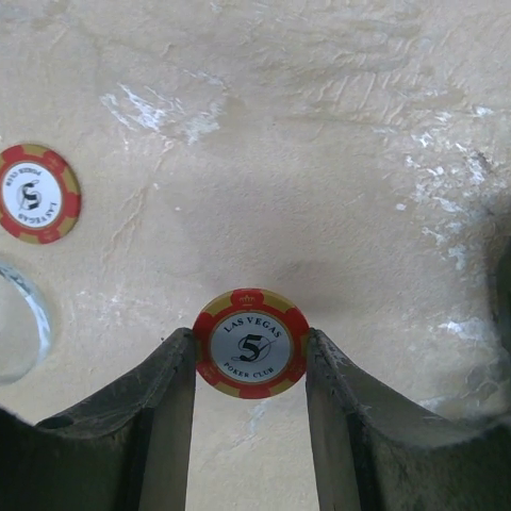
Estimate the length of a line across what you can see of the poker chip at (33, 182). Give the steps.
Real size ≈ 4.0 cm
Edges: (33, 144), (33, 243)
Apparent size = 243 - 144 = 99 px
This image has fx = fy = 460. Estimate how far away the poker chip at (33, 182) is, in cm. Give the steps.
Depth = focal length × real size / apparent size = 460 × 4.0 / 99 = 18.6 cm
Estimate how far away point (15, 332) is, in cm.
20.3
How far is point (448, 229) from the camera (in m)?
0.166
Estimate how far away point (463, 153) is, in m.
0.158
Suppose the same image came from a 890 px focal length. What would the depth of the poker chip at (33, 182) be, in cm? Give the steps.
Depth = focal length × real size / apparent size = 890 × 4.0 / 99 = 36.0 cm
